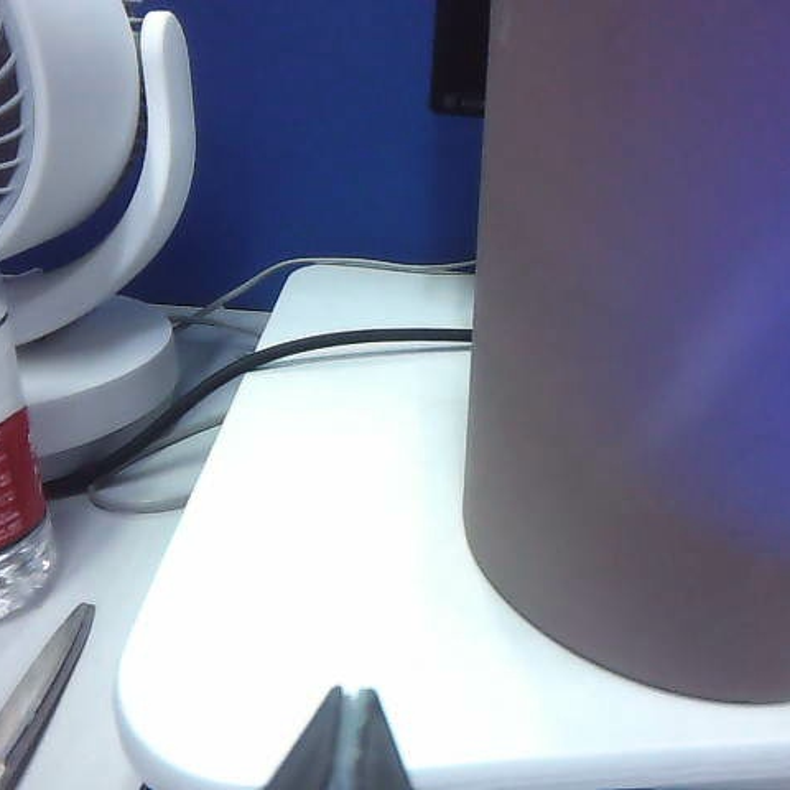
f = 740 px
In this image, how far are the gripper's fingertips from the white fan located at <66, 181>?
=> 12.9 in
